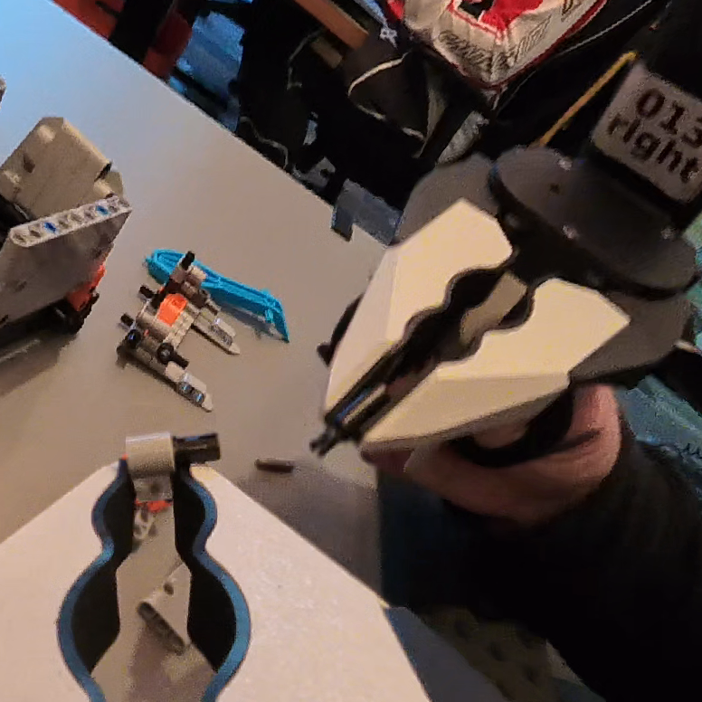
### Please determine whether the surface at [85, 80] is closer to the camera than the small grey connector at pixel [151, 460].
No

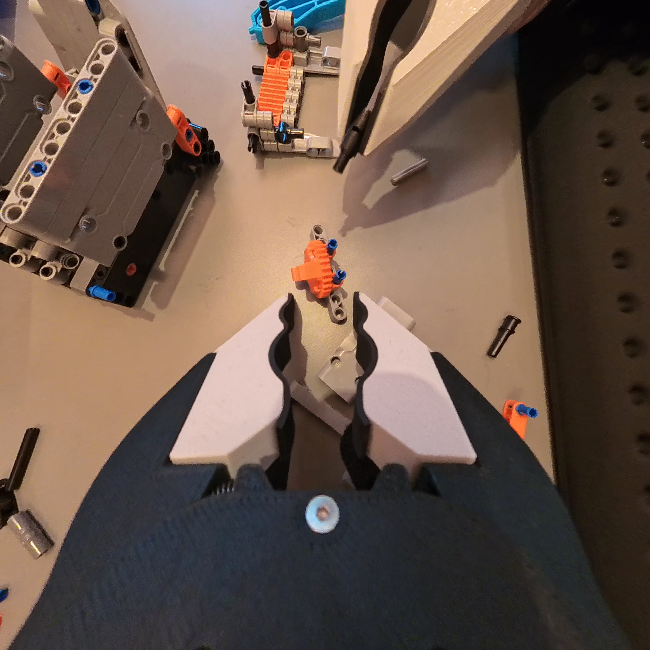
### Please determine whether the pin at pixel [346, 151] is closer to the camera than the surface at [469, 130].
Yes

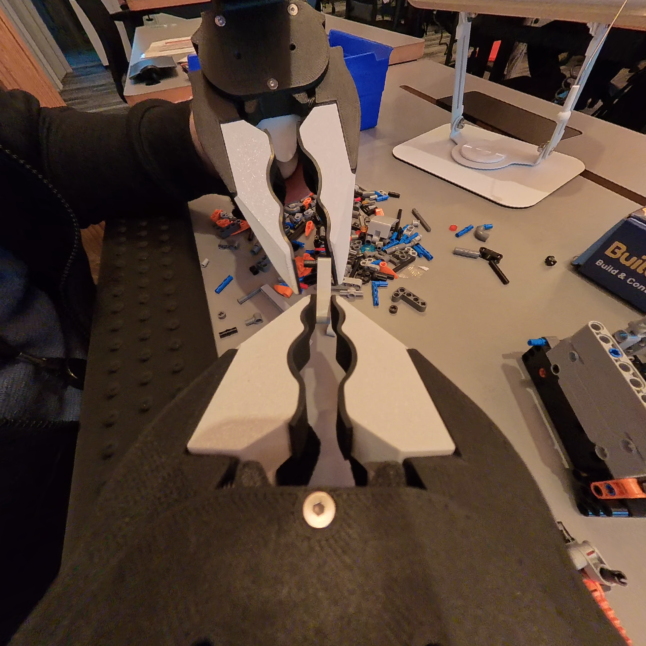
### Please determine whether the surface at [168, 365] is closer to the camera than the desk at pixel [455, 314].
Yes

